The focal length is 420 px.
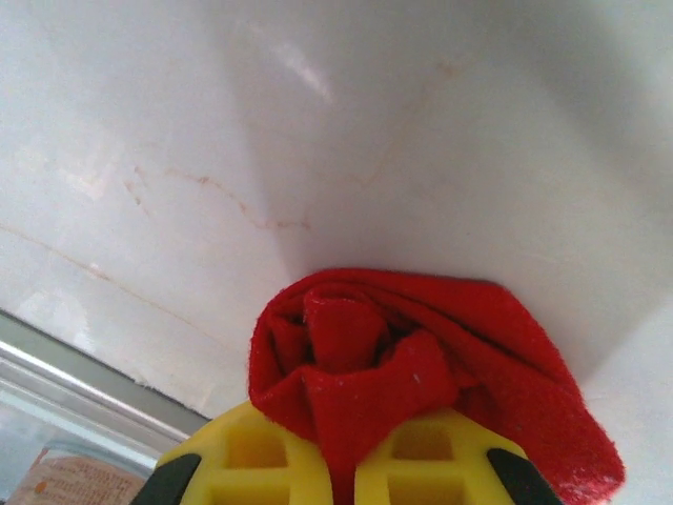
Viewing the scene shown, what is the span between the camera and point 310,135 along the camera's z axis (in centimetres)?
6.2

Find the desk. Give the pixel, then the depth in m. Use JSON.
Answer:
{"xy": [317, 127], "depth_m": 0.061}

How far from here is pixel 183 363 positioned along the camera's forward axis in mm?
129

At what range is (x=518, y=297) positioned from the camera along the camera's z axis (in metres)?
0.075

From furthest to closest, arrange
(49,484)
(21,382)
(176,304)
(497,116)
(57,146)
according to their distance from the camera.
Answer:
(49,484), (21,382), (176,304), (57,146), (497,116)

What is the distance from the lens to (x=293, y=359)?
0.262ft

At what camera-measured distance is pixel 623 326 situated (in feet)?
0.242

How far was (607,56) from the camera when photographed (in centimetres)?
4.6

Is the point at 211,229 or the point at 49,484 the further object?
the point at 49,484

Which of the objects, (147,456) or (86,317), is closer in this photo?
(86,317)

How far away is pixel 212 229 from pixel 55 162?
0.107 feet

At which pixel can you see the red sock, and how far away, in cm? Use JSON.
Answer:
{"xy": [420, 389], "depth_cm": 7.3}

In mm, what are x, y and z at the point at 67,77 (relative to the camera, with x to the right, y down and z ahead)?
(-43, -28, 65)

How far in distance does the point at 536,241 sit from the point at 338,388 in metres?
0.040

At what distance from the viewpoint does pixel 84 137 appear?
0.073 meters

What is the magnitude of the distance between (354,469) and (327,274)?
34mm

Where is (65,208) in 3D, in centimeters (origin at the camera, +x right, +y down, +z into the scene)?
(-5.8, -0.9, 8.8)

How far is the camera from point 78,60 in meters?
0.062
